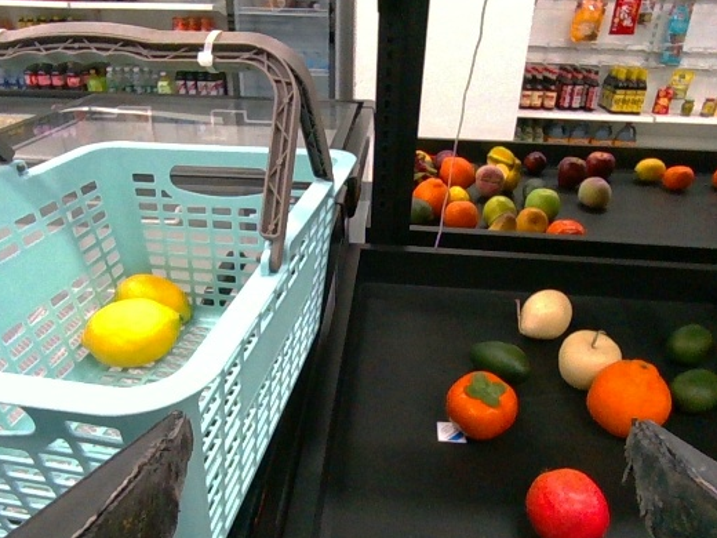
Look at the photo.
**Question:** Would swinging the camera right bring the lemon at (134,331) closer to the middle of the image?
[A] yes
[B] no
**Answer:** B

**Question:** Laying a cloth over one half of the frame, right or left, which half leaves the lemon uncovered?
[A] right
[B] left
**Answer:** A

